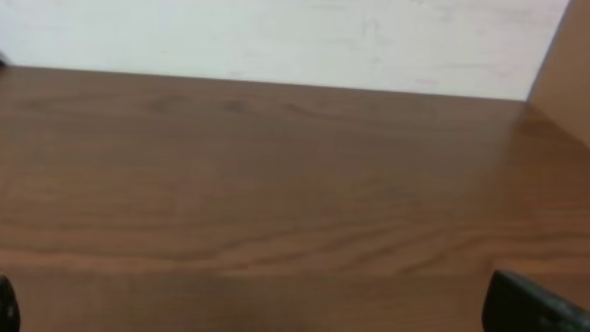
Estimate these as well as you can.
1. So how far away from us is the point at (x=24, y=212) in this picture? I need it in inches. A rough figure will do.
13 inches
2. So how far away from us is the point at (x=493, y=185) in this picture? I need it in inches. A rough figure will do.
19 inches
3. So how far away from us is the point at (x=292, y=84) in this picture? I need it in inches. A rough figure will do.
25 inches
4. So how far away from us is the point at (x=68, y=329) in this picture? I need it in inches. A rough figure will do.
10 inches
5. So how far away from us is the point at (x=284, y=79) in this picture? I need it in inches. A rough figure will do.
24 inches
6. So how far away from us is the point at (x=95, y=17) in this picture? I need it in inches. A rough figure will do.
21 inches
